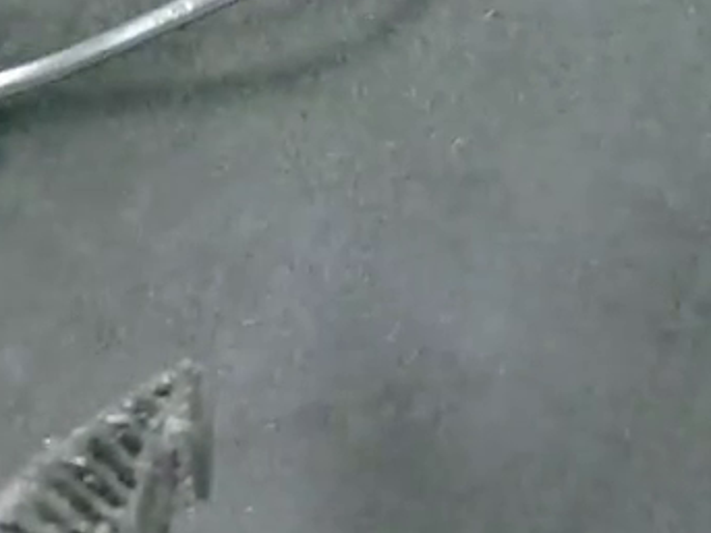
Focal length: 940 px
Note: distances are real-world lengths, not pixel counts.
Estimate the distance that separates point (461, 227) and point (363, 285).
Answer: Approximately 2.4 cm.
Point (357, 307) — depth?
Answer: The depth is 18.6 cm.
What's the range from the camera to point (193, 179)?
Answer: Roughly 18.0 cm from the viewpoint.
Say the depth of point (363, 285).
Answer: Estimated at 18.7 cm.
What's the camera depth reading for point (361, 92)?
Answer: The camera is 19.1 cm from point (361, 92).
